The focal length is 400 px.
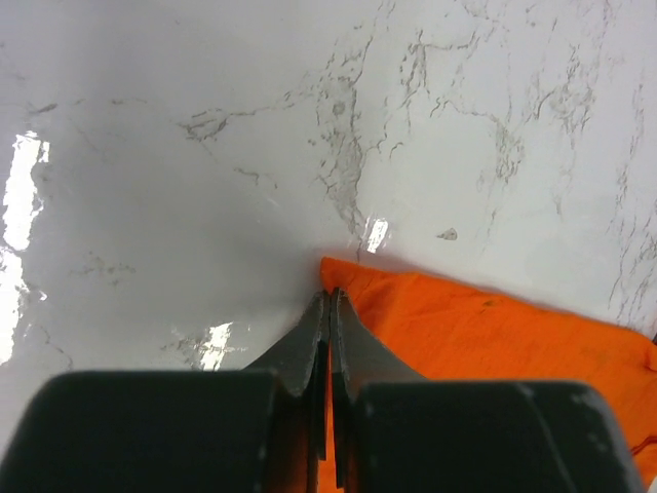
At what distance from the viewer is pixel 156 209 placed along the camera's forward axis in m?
0.12

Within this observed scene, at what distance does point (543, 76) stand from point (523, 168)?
0.04 m

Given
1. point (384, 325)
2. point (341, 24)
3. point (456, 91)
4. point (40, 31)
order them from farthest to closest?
point (384, 325) → point (456, 91) → point (341, 24) → point (40, 31)

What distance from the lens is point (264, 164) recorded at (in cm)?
12.6

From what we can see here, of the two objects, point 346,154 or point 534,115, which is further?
point 534,115

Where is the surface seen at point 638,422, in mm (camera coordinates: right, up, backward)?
(296, -170, -388)

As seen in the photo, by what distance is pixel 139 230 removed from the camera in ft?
0.38

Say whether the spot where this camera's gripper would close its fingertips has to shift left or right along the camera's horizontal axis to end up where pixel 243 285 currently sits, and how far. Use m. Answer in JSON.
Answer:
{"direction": "left", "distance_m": 0.029}

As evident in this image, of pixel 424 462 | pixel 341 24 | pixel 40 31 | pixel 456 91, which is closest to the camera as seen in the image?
pixel 424 462

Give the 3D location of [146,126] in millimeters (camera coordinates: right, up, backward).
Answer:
(-50, 32, -107)

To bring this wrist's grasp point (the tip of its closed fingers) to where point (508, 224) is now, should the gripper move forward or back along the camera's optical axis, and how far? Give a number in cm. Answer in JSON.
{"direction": "forward", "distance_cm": 4.5}

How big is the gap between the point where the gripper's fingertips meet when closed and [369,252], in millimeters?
25

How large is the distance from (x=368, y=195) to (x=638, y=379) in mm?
355

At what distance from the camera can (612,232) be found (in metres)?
0.25

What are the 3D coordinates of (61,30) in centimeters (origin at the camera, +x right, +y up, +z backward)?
(-6.3, 5.0, -9.1)

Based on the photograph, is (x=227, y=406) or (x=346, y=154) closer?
(x=227, y=406)

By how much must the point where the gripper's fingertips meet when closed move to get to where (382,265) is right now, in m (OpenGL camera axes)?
(0.021, 0.012, -0.016)

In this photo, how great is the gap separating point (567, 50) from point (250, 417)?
0.659 ft

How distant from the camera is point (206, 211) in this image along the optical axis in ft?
0.40

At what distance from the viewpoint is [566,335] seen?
10.18 inches

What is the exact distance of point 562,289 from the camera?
0.794ft

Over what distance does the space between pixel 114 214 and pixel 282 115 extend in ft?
0.18

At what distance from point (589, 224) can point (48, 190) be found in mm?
255

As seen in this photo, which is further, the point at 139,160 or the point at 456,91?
the point at 456,91

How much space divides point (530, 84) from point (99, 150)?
163 millimetres

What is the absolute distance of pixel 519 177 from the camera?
186 millimetres

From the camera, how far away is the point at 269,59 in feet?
0.38
